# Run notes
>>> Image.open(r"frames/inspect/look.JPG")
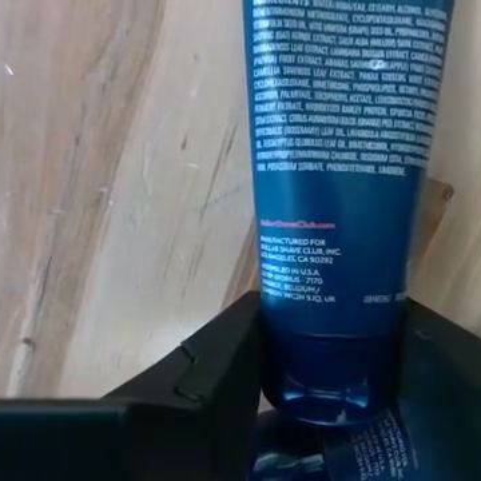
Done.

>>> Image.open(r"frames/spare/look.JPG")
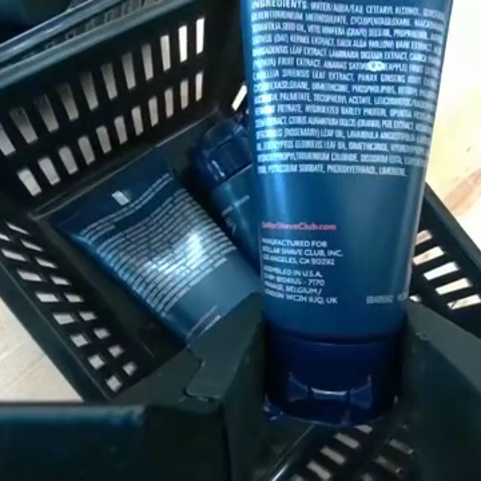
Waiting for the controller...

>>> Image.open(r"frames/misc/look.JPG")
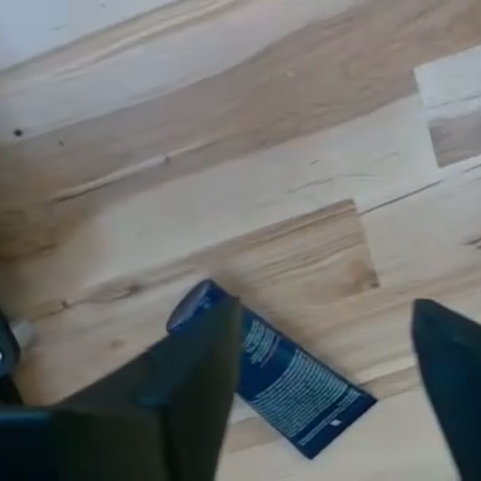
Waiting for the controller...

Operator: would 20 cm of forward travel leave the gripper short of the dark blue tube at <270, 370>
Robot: Nope.
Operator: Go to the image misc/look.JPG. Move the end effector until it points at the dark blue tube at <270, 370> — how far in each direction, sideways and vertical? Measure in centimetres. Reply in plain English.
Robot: I'd say 1.7 cm left and 7.1 cm down.
